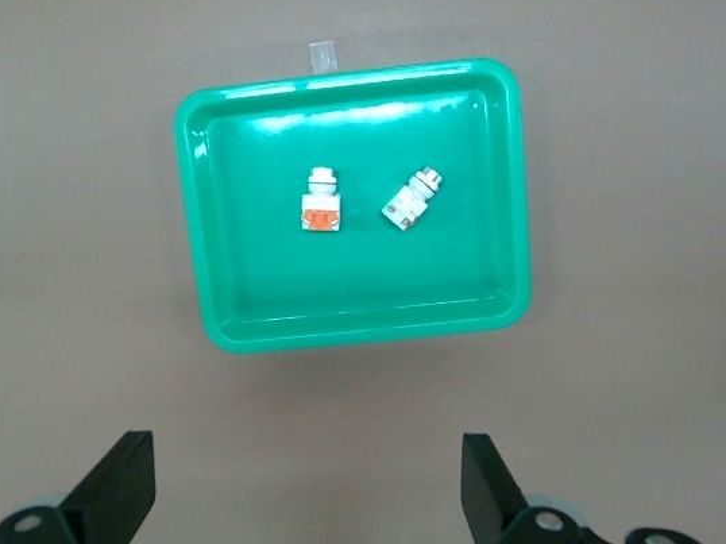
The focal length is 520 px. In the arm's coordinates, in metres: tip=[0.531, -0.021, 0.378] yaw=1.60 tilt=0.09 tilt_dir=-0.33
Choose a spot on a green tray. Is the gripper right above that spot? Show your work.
Green tray: pixel (280, 288)
Going straight down, the gripper lands at: (345, 242)
Error right in the image ~ -0.070 m
Error up in the image ~ -0.047 m
Image right, in the arm's axes = (cos(yaw), sin(yaw)) = (cos(1.60), sin(1.60)) = (-0.029, 1.000)
Image up, in the arm's axes = (-sin(yaw), cos(yaw)) = (-1.000, -0.029)
Move = error right * image right + error up * image up = -0.070 * (-0.029, 1.000) + (-0.047) * (-1.000, -0.029) = (0.049, -0.069) m
Goal = tip + move = (0.531, -0.021) + (0.049, -0.069) = (0.580, -0.090) m
Length of the move = sqrt(0.049**2 + (-0.069)**2) = 0.085 m
Lined up (within 0.02 m)? 0.085 >= 0.02, so no
